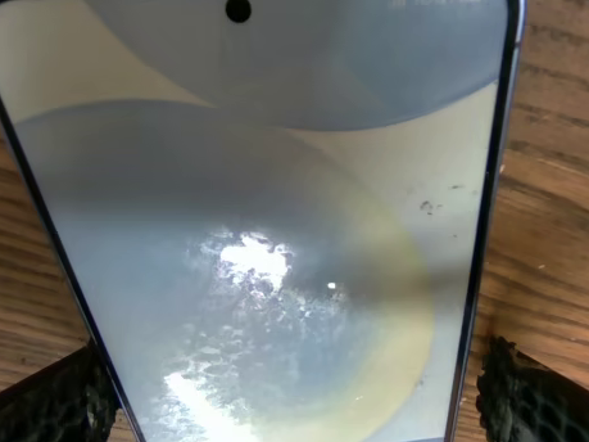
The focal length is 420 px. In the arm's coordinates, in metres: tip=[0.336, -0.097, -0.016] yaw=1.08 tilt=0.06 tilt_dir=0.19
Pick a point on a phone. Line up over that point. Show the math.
Phone: pixel (254, 126)
Spot straight below the gripper: (300, 364)
Gap right in the picture ≈ -0.008 m
Gap up in the picture ≈ 0.055 m
Picture right, in the arm's axes = (cos(yaw), sin(yaw)) = (cos(1.08), sin(1.08)) = (0.471, 0.882)
Picture up, in the arm's axes = (-sin(yaw), cos(yaw)) = (-0.882, 0.471)
Move = gap right × picture right + gap up × picture up = -0.008 × (0.471, 0.882) + 0.055 × (-0.882, 0.471) = (-0.052, 0.019) m
New position = tip + move = (0.336, -0.097) + (-0.052, 0.019) = (0.284, -0.078) m
Distance to move = √((-0.052)² + 0.019²) = 0.055 m
Lined up before moving (within 0.02 m)? 0.055 ≥ 0.02, so no
